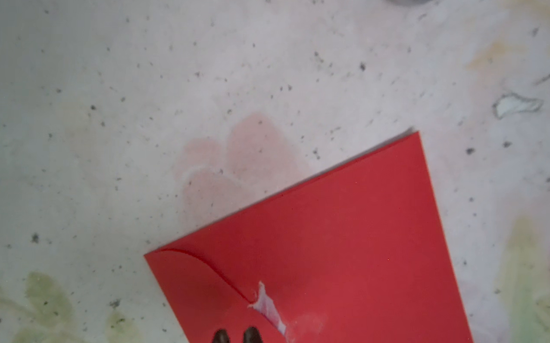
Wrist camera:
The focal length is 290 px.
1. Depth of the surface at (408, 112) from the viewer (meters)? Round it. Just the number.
0.11
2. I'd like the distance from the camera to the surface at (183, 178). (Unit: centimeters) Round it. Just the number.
10
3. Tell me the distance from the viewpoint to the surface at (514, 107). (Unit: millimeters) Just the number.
121
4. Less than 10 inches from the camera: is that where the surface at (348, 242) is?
Yes.
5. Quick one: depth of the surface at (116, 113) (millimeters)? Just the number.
94
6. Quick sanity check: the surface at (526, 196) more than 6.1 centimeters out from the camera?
Yes.
